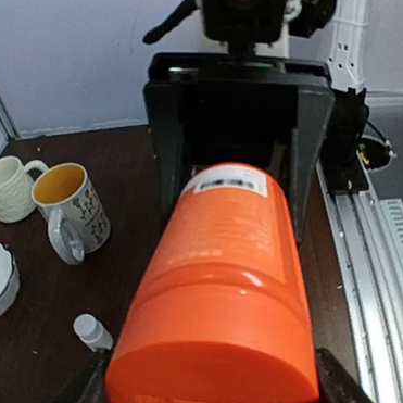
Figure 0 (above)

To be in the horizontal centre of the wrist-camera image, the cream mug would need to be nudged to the right.
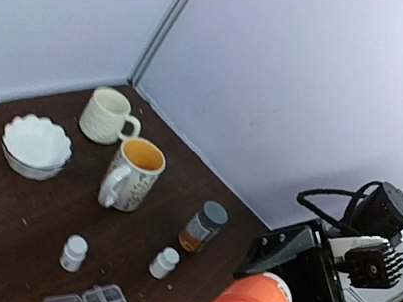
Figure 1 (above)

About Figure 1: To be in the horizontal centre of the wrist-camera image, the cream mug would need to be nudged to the right.
